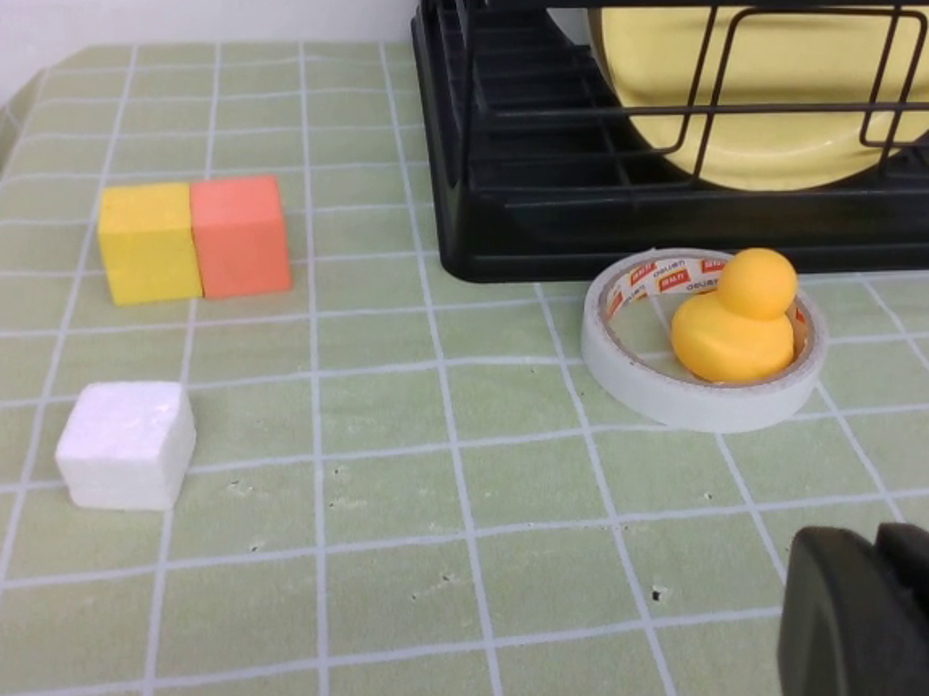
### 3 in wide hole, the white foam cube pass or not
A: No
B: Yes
B

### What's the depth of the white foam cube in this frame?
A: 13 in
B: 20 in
A

